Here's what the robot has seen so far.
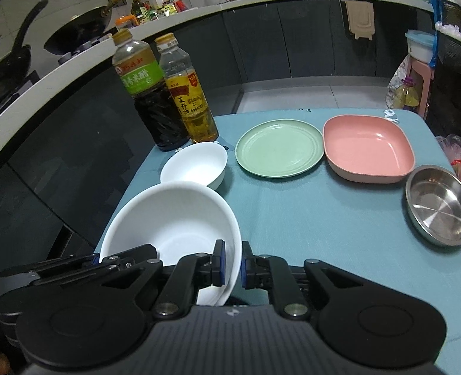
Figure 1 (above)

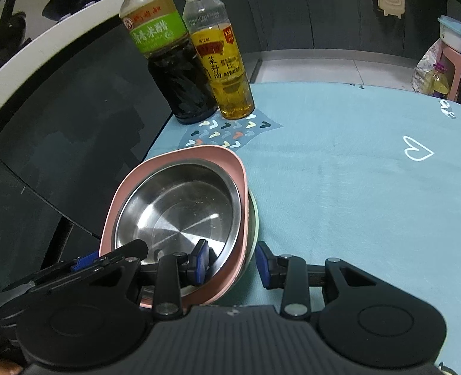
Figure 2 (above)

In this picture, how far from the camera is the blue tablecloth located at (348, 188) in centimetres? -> 21
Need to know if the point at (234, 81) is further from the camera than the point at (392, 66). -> no
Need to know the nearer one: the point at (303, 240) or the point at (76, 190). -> point at (303, 240)
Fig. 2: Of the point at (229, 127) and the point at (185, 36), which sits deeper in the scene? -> point at (229, 127)
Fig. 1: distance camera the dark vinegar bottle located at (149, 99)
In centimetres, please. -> 36
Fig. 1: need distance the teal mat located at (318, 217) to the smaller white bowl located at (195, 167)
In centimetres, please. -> 20
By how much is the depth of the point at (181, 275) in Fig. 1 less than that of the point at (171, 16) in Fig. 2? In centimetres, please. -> 13
